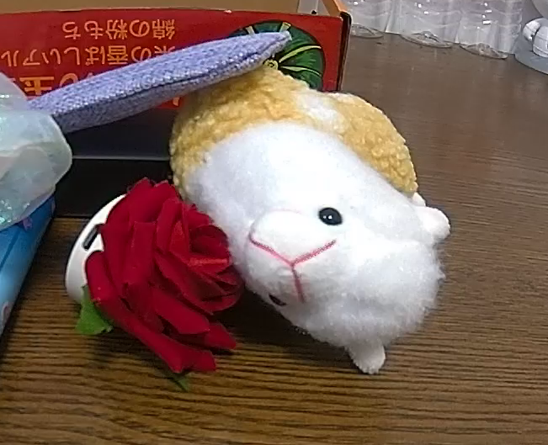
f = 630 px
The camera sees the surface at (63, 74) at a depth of 31.8 centimetres.
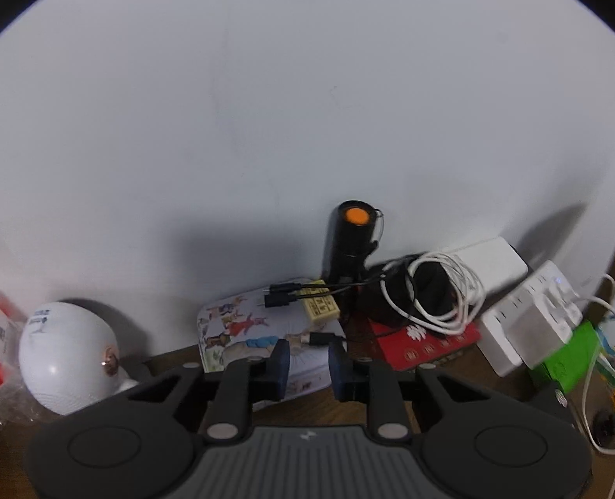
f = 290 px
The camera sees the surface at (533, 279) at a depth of 28.5 centimetres.
